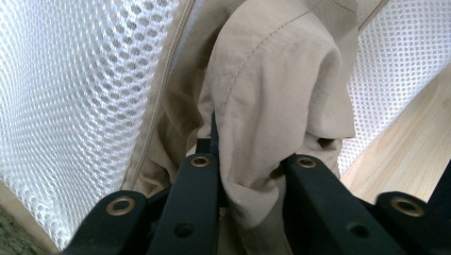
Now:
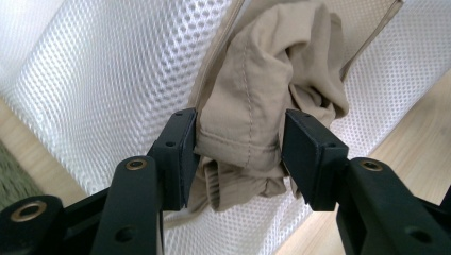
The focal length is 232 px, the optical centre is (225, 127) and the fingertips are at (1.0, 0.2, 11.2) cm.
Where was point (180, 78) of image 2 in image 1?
[131, 69]
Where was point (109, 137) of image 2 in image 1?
[52, 144]
